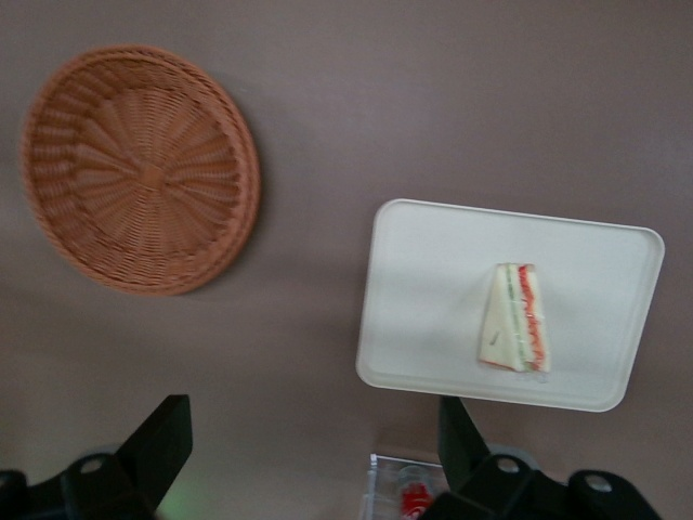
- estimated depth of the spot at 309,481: 64.4 cm.
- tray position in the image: 433,282
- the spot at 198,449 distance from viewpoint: 63.9 cm.
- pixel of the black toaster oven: No black toaster oven visible.
